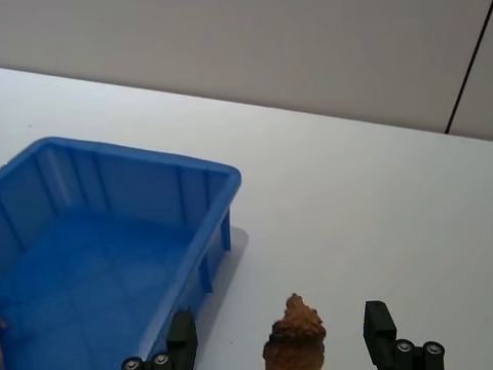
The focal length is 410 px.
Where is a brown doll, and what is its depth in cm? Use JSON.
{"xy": [293, 358], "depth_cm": 21.4}
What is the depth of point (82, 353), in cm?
26.7
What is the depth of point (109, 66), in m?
0.57
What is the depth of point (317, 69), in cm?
50.3
